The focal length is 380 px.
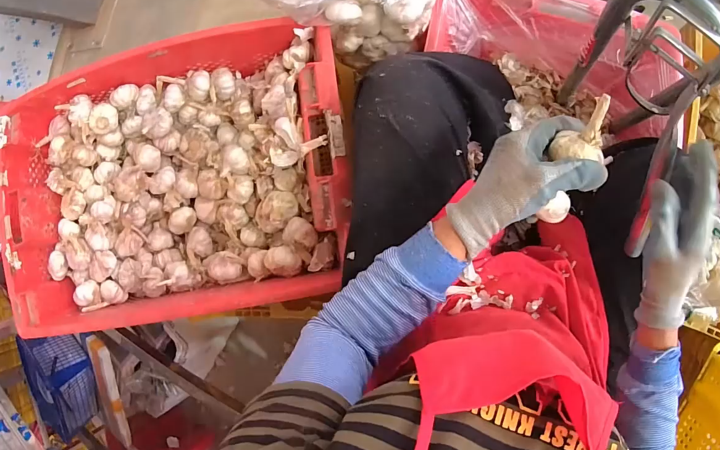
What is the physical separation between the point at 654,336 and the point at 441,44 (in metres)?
0.53

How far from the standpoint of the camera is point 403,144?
40.6 centimetres

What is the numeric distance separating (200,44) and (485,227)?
0.53 metres

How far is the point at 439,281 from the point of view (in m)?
0.35

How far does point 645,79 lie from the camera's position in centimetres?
46.3

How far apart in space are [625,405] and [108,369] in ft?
3.41

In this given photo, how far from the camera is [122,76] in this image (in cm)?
53.7

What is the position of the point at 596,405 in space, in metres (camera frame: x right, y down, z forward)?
(0.183, 0.133, 0.226)

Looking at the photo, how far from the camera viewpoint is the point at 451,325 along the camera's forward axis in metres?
0.42

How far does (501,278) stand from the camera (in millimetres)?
449

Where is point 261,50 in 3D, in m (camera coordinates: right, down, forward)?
(-0.172, -0.311, 0.605)

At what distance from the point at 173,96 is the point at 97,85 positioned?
152 millimetres

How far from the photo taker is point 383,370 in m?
0.39

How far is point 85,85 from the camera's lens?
51.6cm

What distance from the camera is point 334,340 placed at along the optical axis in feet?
1.17

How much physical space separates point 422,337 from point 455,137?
24.0 cm

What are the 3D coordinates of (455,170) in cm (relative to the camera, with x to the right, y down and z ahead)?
(11.4, -6.7, 44.9)

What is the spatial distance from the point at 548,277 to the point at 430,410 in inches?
11.87
